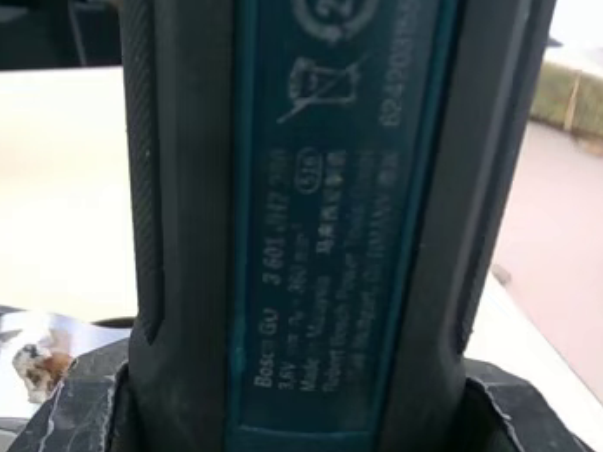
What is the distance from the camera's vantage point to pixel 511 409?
0.234ft

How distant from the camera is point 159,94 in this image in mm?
58

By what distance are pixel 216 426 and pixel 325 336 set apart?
0.050ft

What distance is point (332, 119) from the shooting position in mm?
55

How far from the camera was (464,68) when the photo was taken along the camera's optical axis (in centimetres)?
5.7

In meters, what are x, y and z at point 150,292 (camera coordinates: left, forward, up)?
(0.015, 0.065, -0.006)

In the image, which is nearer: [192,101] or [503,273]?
[192,101]

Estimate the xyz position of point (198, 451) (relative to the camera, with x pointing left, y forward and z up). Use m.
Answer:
(0.010, 0.067, -0.023)

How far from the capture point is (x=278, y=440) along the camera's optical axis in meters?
0.065

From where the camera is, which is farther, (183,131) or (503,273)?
(503,273)

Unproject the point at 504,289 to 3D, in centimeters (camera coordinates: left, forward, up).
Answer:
(-12.7, 44.0, -4.1)

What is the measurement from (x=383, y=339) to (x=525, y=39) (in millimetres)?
28

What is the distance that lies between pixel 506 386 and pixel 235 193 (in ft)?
0.128

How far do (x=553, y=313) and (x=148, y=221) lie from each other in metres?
0.405

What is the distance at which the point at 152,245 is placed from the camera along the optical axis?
6.2 centimetres

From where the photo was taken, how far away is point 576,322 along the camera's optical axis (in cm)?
42.3

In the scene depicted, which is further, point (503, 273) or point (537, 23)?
point (503, 273)

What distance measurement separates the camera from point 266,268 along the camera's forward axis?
0.189 feet

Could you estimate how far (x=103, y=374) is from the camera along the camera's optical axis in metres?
0.072
